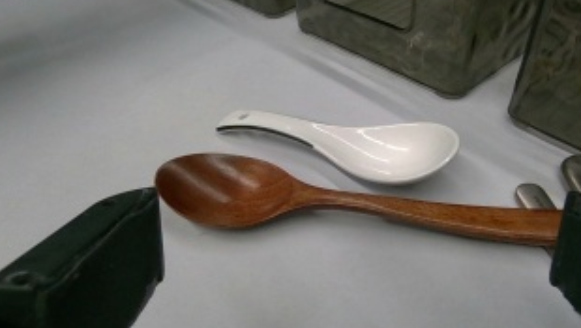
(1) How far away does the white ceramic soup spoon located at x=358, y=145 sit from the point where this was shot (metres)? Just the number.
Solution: 0.196
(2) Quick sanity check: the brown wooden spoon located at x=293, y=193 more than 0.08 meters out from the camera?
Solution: yes
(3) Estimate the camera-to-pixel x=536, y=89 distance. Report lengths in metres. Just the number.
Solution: 0.185
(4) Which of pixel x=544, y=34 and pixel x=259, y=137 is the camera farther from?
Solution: pixel x=259, y=137
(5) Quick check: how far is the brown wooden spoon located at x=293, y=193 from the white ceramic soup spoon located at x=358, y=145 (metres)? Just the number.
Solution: 0.042
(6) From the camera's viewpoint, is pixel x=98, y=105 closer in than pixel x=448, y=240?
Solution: no
